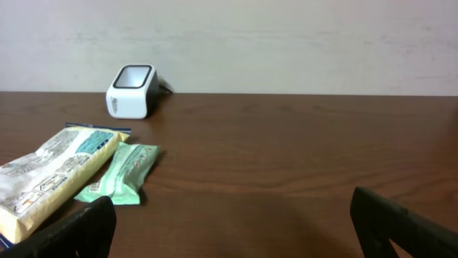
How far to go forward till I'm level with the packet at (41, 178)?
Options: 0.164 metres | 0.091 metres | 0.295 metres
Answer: 0.164 metres
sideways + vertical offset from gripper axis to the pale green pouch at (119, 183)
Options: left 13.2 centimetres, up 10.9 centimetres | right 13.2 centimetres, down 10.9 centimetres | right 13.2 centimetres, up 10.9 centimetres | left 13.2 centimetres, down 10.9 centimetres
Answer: left 13.2 centimetres, down 10.9 centimetres
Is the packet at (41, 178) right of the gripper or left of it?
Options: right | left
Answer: left
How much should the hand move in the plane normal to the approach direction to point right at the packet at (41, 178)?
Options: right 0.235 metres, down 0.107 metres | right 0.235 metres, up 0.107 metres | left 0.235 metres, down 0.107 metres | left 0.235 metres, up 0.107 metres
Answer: left 0.235 metres, down 0.107 metres
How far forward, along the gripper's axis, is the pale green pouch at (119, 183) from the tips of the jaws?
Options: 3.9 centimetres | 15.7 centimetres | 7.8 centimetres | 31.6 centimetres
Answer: 15.7 centimetres
